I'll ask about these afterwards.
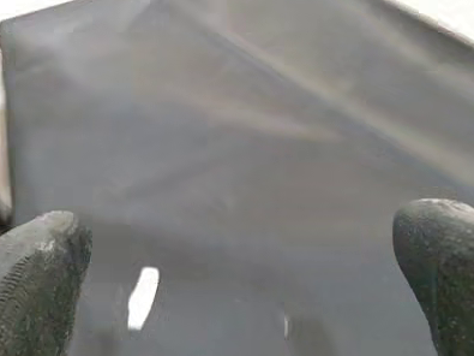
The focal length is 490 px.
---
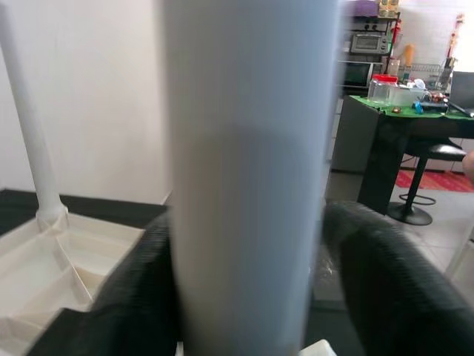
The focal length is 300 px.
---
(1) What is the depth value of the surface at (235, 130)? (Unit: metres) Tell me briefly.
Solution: Roughly 0.062 meters.
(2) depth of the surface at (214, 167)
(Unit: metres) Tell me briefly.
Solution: Somewhere near 0.064 meters.
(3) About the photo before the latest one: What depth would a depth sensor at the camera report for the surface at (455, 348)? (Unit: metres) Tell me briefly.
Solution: Estimated at 0.083 meters.
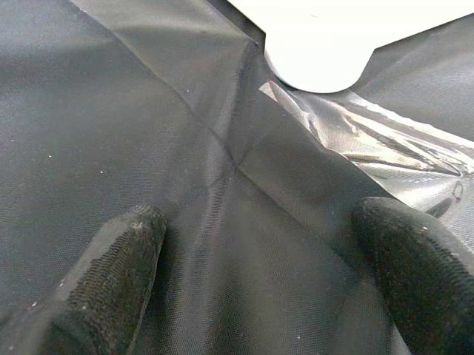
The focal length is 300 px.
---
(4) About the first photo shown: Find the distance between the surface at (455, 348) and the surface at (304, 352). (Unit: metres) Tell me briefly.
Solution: About 0.116 meters.
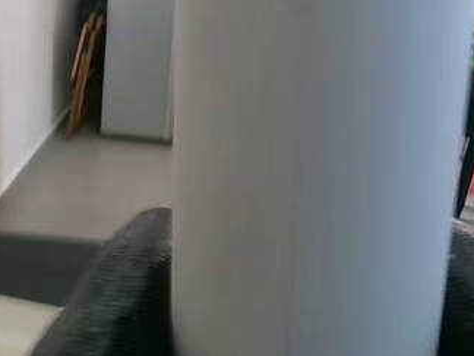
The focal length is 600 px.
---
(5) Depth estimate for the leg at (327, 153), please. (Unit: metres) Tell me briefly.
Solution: Somewhere near 0.055 meters.
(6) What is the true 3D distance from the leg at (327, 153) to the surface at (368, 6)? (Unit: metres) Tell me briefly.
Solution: Straight line: 0.014 meters.
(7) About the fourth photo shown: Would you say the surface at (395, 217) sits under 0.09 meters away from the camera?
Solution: yes
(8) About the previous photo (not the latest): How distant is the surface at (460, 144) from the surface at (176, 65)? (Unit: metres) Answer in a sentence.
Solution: They're about 0.131 meters apart.
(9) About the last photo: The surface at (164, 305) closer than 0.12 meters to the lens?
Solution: yes
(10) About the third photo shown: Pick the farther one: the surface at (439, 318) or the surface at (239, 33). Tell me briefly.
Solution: the surface at (239, 33)
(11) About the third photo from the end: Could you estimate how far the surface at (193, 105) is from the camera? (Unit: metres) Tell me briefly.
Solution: Depth: 0.063 meters.
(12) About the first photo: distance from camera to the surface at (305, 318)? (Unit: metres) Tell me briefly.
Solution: About 0.201 meters from the camera.
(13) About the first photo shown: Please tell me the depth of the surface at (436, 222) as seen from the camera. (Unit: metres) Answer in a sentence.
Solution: I'd estimate 0.091 meters.
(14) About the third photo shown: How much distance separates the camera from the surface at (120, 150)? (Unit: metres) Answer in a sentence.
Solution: I'd say 0.116 meters.
